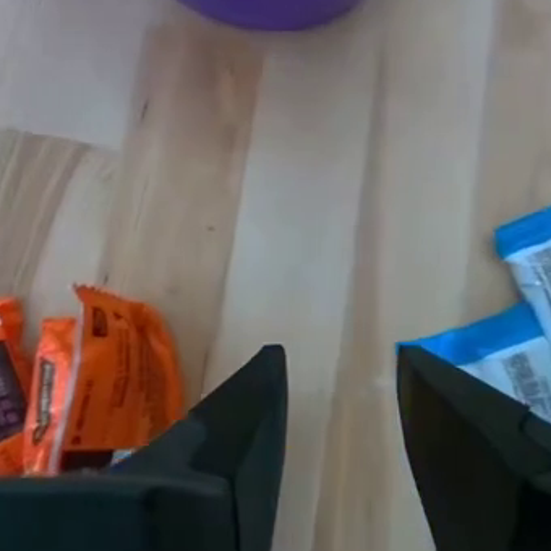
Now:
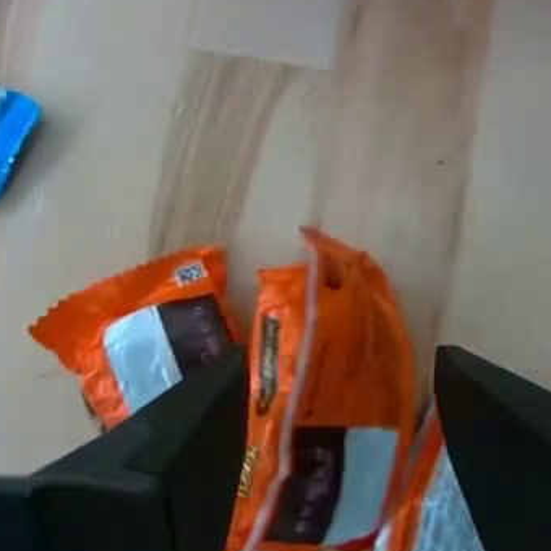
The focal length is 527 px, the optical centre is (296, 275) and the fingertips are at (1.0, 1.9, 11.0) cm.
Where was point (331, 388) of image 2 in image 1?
[96, 418]
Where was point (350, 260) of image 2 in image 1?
[123, 312]
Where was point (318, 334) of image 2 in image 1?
[83, 375]
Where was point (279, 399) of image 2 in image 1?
[51, 429]
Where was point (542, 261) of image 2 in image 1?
[291, 309]
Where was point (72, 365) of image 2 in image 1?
out of view
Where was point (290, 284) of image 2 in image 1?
[66, 332]
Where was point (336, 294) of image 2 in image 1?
[103, 341]
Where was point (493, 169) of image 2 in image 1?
[254, 235]
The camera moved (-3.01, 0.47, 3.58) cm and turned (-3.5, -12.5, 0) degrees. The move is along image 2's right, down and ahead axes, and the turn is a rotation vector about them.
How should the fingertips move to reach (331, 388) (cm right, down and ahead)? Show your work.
Same point in image 1: (96, 418)
Lens distortion: small
With the camera's turn undone = (96, 418) rotated by (3.5, 12.5, 0) degrees = (221, 377)
Disparity in x = 221 - 331 = -110 px
Pixels from centre = 221 - 296 = -75 px
Depth = (focal length · move right - pixels from centre · move ahead) / disparity = (527 · (-3.01) - (-75) · 3.58) / (-110) = (-1586.27 - (-268.5)) / (-110) = -1317.77 / (-110) = 12.0 cm
Right of the camera = (x - centre x) · depth / focal length = (331 - 296) · 12.0 / 527 = 0.8 cm
Down from the camera = (y - centre y) · depth / focal length = (388 - 275) · 12.0 / 527 = 2.6 cm
From the fingertips = (right, down, depth) - fingertips = (0.8, 2.6, 12.0) - (1.0, 1.9, 11.0) = (-0.2, 0.7, 1.0) cm
Between the fingers? maybe
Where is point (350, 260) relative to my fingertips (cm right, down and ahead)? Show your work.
Same point in image 1: (123, 312)
Lens distortion: small
With the camera's turn undone = (123, 312) rotated by (3.5, 12.5, 0) degrees = (244, 279)
Disparity in x = 244 - 350 = -106 px
Pixels from centre = 244 - 296 = -52 px
Depth = (focal length · move right - pixels from centre · move ahead) / disparity = (527 · (-3.01) - (-52) · 3.58) / (-106) = (-1586.27 - (-186.16)) / (-106) = -1400.11 / (-106) = 13.2 cm
Right of the camera = (x - centre x) · depth / focal length = (350 - 296) · 13.2 / 527 = 1.4 cm
Down from the camera = (y - centre y) · depth / focal length = (260 - 275) · 13.2 / 527 = -0.4 cm
From the fingertips = (right, down, depth) - fingertips = (1.4, -0.4, 13.2) - (1.0, 1.9, 11.0) = (0.4, -2.3, 2.2) cm
Between the fingers? no
